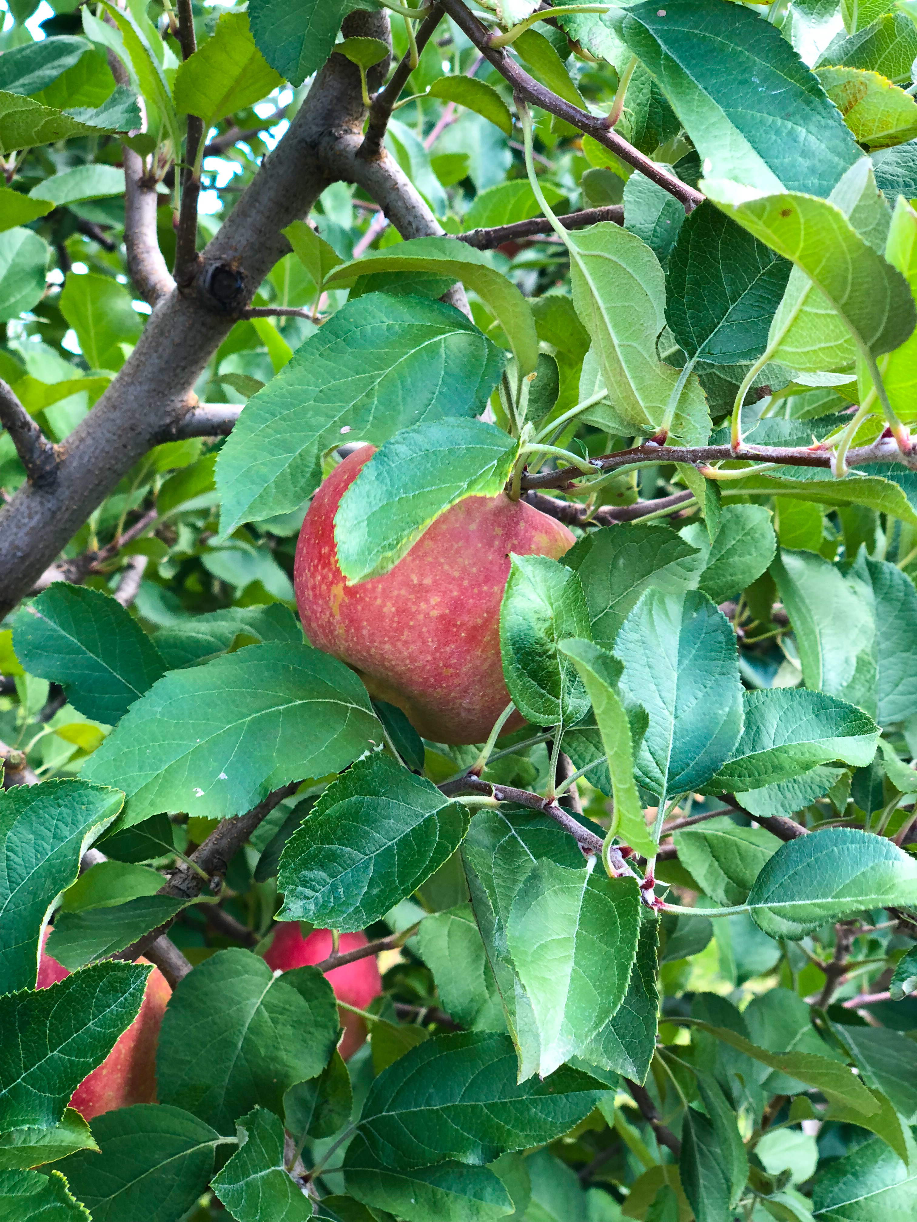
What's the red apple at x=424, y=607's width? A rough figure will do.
Roughly 70mm.
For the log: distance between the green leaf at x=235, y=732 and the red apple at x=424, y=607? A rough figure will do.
62mm
